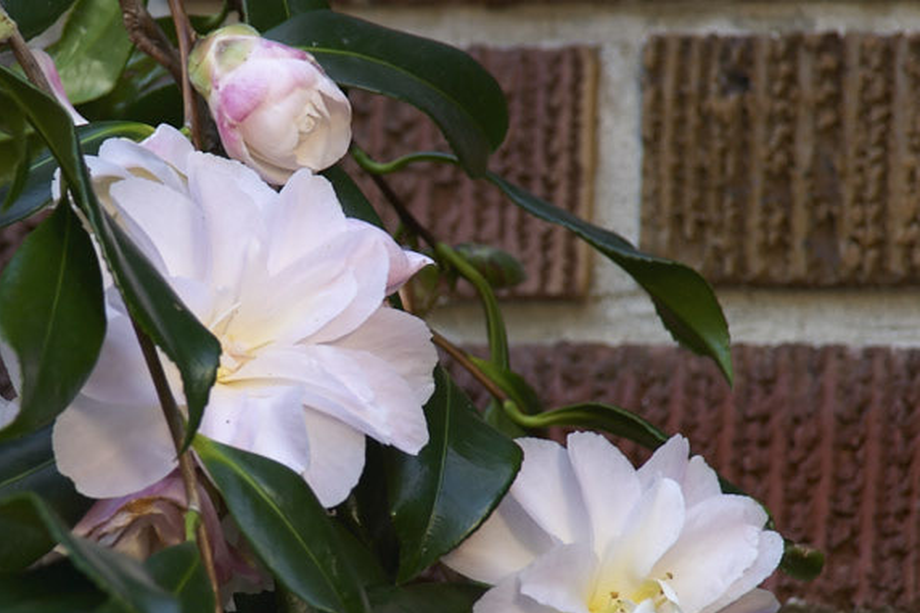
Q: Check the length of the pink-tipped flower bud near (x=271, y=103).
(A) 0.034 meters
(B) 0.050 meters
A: A
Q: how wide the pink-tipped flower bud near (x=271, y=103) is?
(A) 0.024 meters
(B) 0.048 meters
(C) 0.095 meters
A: A
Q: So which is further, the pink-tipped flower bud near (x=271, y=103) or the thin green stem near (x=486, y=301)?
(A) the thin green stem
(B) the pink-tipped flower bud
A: A
